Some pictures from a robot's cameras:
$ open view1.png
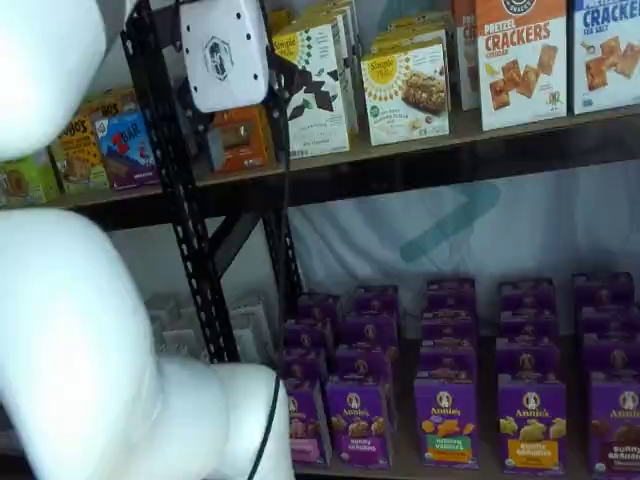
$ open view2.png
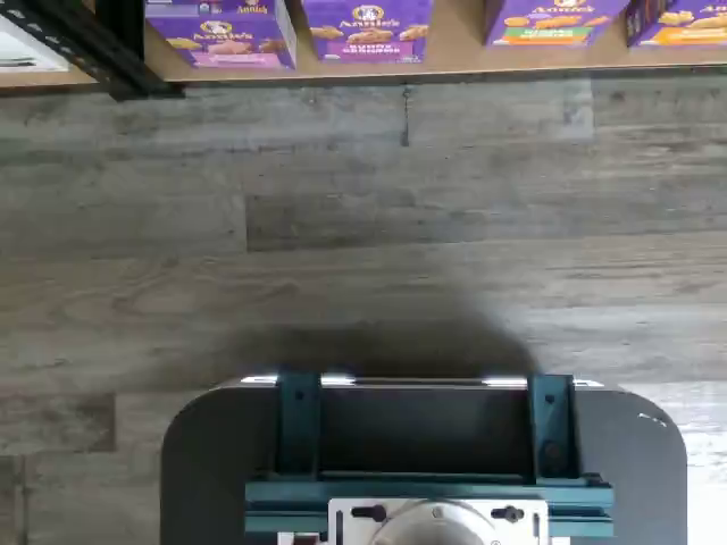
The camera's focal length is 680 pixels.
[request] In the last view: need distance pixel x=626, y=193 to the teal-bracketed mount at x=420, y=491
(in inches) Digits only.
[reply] 23.9
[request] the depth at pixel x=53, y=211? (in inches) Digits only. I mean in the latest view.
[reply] 39.4
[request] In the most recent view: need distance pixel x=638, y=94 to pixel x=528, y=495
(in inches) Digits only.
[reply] 25.9
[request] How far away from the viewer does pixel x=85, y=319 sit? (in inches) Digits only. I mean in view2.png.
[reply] 39.2
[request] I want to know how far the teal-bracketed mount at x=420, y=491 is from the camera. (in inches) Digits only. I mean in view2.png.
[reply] 22.2
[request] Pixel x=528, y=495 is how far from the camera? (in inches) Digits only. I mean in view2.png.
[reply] 22.4
